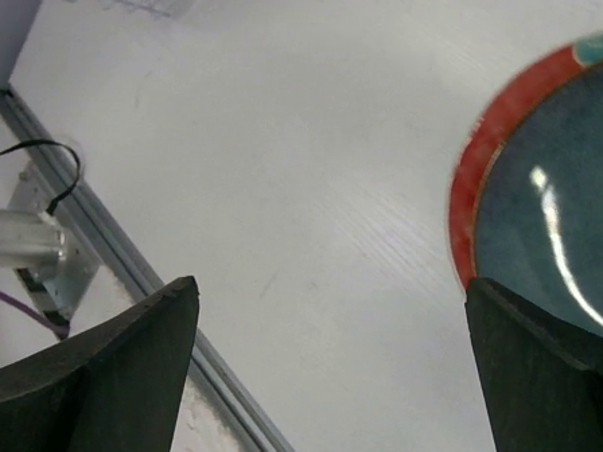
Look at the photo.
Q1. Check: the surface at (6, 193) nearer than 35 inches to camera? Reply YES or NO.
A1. YES

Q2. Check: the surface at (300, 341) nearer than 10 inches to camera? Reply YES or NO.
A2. NO

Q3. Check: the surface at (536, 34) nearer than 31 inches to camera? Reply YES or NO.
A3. YES

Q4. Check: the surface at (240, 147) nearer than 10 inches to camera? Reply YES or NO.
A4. NO

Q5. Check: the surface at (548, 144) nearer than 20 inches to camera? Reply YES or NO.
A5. YES

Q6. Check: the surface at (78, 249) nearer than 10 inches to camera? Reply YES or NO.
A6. NO

